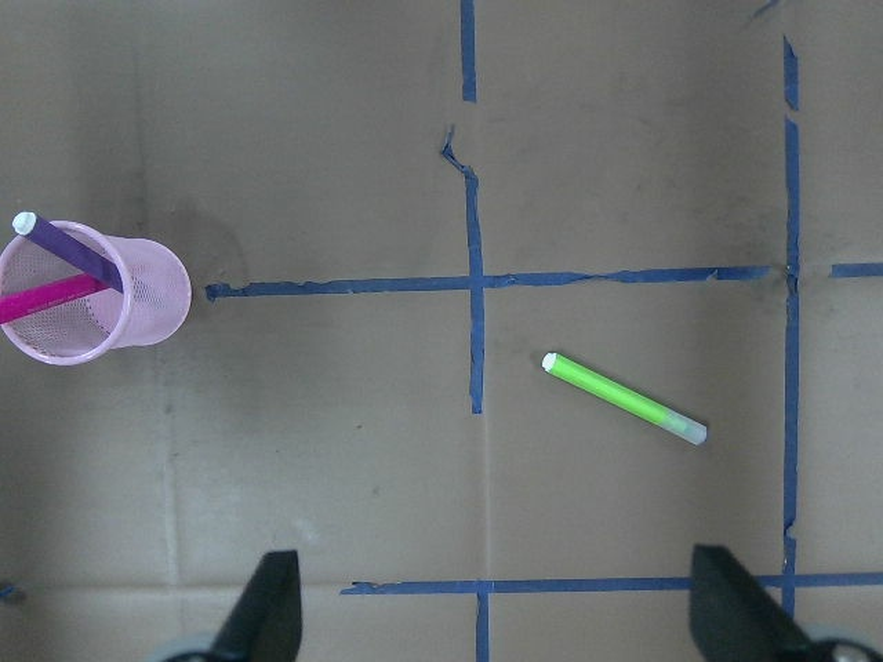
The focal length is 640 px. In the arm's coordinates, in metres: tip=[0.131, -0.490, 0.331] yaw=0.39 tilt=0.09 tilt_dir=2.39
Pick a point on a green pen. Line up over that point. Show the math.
Green pen: pixel (559, 366)
Going straight down, the gripper lands at: (478, 402)
Gap right in the picture ~ 0.061 m
Gap up in the picture ~ 0.028 m
Picture right, in the arm's axes = (cos(yaw), sin(yaw)) = (cos(0.39), sin(0.39)) = (0.925, 0.380)
Picture up, in the arm's axes = (-sin(yaw), cos(yaw)) = (-0.380, 0.925)
Move = gap right * picture right + gap up * picture up = 0.061 * (0.925, 0.380) + 0.028 * (-0.380, 0.925) = (0.046, 0.049) m
New position = tip + move = (0.131, -0.490) + (0.046, 0.049) = (0.177, -0.441) m
Distance to move = sqrt(0.046**2 + 0.049**2) = 0.067 m
Lined up before moving (within 0.02 m)? 0.067 >= 0.02, so no
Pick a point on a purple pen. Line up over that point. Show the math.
Purple pen: pixel (29, 224)
Going straight down, the gripper lands at: (478, 402)
Gap right in the picture ~ -0.265 m
Gap up in the picture ~ 0.124 m
Picture right, in the arm's axes = (cos(yaw), sin(yaw)) = (cos(0.39), sin(0.39)) = (0.925, 0.380)
Picture up, in the arm's axes = (-sin(yaw), cos(yaw)) = (-0.380, 0.925)
Move = gap right * picture right + gap up * picture up = -0.265 * (0.925, 0.380) + 0.124 * (-0.380, 0.925) = (-0.292, 0.014) m
New position = tip + move = (0.131, -0.490) + (-0.292, 0.014) = (-0.161, -0.476) m
Distance to move = sqrt((-0.292)**2 + 0.014**2) = 0.292 m
Lined up before moving (within 0.02 m)? 0.292 >= 0.02, so no
